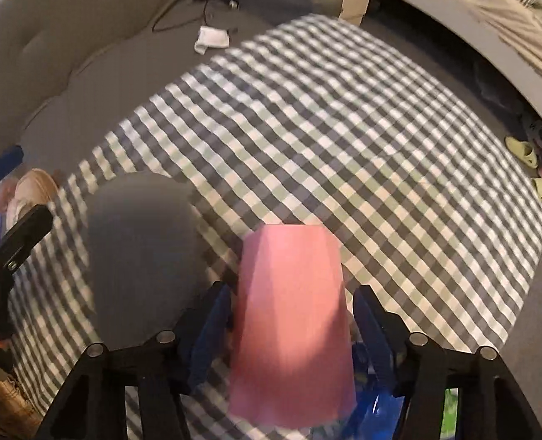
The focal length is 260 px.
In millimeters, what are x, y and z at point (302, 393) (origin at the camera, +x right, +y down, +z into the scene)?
(12, 73, 90)

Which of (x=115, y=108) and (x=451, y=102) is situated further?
(x=115, y=108)

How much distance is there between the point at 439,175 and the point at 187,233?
19.9cm

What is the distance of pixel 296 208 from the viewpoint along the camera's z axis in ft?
0.58

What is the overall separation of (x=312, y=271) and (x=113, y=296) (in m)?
0.10

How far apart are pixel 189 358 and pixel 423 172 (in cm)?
20.7

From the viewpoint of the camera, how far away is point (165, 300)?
0.357 feet

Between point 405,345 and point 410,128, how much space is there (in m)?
0.20

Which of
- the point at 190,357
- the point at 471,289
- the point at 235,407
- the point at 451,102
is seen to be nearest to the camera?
the point at 190,357

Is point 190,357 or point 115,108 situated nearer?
point 190,357

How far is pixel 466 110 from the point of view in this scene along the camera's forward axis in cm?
20.4

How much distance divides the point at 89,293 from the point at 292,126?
0.21 metres

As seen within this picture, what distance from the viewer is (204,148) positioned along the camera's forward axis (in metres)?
0.19

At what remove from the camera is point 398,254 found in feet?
0.54

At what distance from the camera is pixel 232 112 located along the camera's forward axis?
7.90 inches

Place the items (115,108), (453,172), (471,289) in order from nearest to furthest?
(471,289) → (453,172) → (115,108)

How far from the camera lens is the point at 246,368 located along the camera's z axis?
9.9cm

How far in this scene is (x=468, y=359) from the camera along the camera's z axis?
5.6 centimetres

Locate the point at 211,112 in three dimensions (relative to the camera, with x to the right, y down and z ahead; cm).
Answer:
(-5.2, -9.2, 20.2)

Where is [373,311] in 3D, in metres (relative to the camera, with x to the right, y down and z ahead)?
(0.039, 0.035, 0.087)

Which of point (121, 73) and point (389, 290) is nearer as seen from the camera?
point (389, 290)

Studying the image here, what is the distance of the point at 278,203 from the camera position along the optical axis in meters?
0.18

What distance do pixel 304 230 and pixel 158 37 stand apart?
30.05 inches
